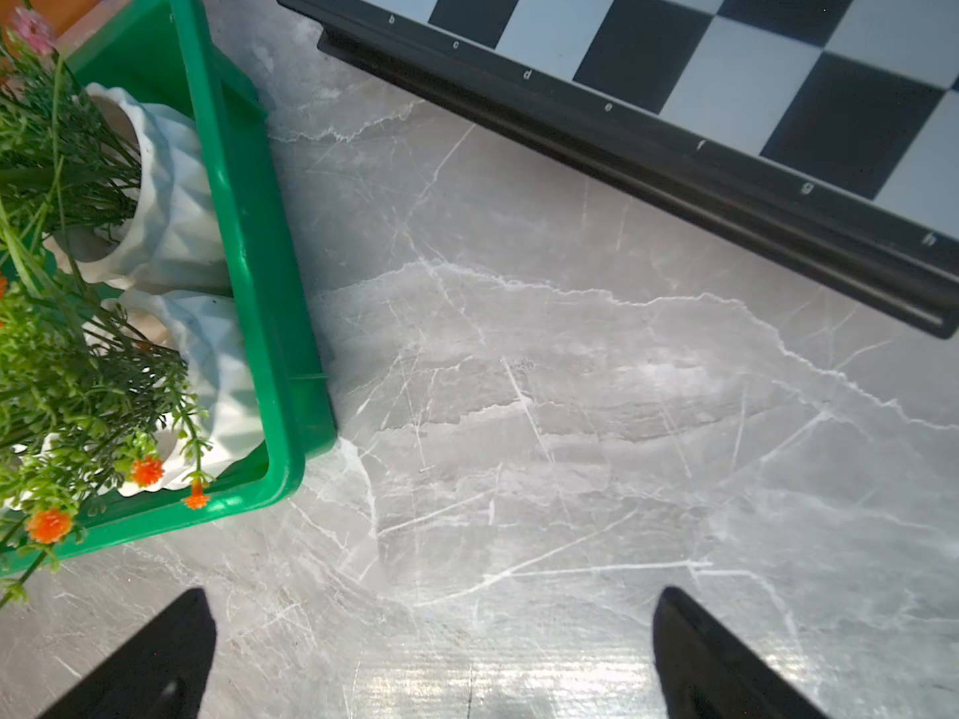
How far ahead of the fingertips, along the gripper's axis, is the ribbed white pot at pixel x=168, y=253? Measure in inches. Number only.

5.7

Along the viewing direction, how far away is the black-and-grey chessboard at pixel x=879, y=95? Measure in inches. Number only.

5.5

How much should the hand move in the plane at right angles to the fingers to point right at the ribbed white pot at pixel x=168, y=253? Measure in inches.

left 5.0, up 1.4

side-to-side offset of the black-and-grey chessboard from fingertips
Measure in inches.

right 5.5

